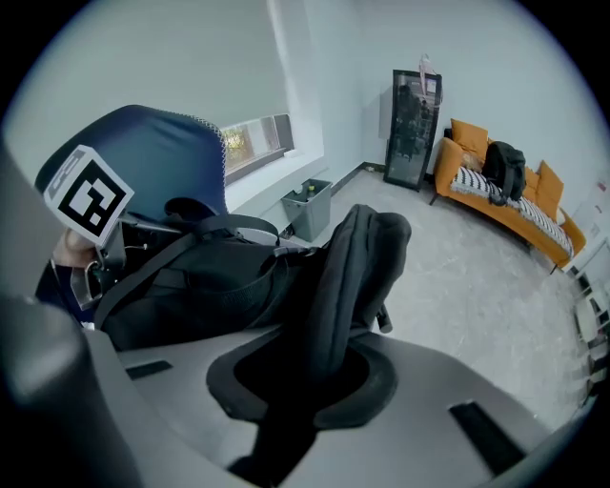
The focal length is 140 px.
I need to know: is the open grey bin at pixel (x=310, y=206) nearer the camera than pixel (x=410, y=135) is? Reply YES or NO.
YES
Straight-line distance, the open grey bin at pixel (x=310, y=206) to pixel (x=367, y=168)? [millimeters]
1307 millimeters
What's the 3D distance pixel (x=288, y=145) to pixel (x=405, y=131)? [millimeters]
971 millimeters
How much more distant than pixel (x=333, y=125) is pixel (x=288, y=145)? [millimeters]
124 millimeters
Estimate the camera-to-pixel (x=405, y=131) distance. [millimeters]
839 millimeters
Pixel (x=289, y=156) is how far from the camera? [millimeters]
885 millimeters
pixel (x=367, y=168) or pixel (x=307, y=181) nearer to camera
pixel (x=307, y=181)
